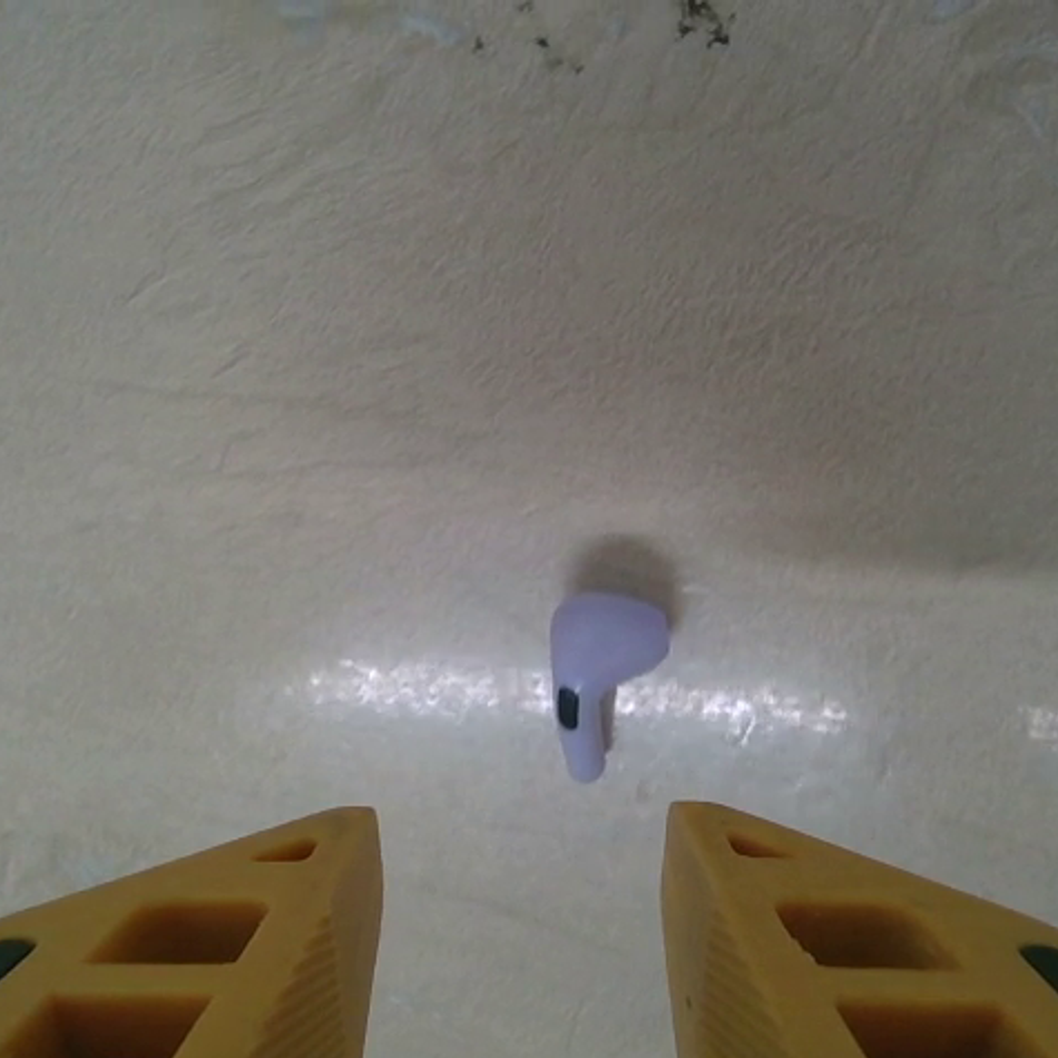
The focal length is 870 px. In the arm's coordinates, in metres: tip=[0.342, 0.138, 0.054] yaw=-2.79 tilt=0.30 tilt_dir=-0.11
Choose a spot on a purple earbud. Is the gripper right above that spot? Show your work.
Purple earbud: at (609, 640)
Where the gripper would land: (590, 725)
Gap right in the image ≈ 0.003 m
Gap up in the image ≈ 0.013 m
Image right, in the arm's axes = (cos(yaw), sin(yaw)) = (cos(-2.79), sin(-2.79)) = (-0.939, -0.344)
Image up, in the arm's axes = (-sin(yaw), cos(yaw)) = (0.344, -0.939)
Move = gap right × image right + gap up × image up = 0.003 × (-0.939, -0.344) + 0.013 × (0.344, -0.939) = (0.002, -0.013) m
New position = tip + move = (0.342, 0.138) + (0.002, -0.013) = (0.344, 0.125) m
Distance to move = √(0.002² + (-0.013)²) = 0.013 m
Lined up (within 0.02 m)? 0.013 < 0.02, so yes
